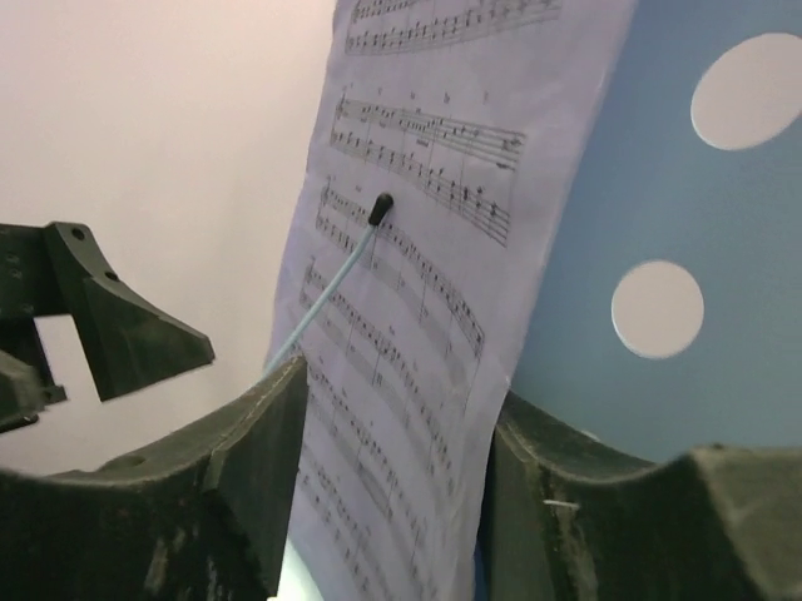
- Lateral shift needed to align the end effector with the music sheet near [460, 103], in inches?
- right by 0.9 inches
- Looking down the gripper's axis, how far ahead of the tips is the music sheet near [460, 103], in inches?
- 2.2 inches
